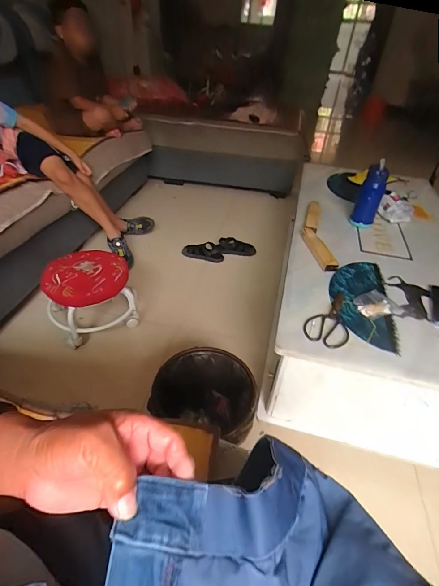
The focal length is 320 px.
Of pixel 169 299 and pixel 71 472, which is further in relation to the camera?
pixel 169 299

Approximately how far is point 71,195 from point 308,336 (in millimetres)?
1145

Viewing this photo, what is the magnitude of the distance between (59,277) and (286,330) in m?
0.812

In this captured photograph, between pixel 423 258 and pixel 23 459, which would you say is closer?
pixel 23 459

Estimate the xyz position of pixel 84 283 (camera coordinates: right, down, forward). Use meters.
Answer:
(-0.452, -0.032, 1.074)

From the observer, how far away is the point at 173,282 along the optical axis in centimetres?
163.7

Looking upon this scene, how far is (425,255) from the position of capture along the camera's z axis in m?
1.038

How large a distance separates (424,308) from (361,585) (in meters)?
0.743

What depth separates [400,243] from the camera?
1.089 meters

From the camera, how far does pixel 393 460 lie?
911 millimetres

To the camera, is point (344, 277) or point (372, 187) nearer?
point (344, 277)

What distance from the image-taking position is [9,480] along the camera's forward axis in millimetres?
261

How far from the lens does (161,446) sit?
0.932 ft

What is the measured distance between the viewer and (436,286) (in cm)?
90.2

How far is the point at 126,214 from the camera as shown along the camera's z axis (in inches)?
81.79

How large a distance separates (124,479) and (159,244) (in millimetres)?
1527

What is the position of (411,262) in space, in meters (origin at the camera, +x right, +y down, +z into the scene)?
(0.602, -0.095, 1.009)

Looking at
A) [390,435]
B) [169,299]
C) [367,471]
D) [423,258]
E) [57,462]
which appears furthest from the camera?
[169,299]

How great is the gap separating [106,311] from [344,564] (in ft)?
4.004

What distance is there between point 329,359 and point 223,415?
0.366 metres

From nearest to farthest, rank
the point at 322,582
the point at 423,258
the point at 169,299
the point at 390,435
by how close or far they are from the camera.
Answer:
1. the point at 322,582
2. the point at 390,435
3. the point at 423,258
4. the point at 169,299

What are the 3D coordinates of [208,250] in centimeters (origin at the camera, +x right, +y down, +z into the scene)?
(-5.8, -21.6, 163.8)

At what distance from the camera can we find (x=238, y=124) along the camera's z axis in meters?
2.115
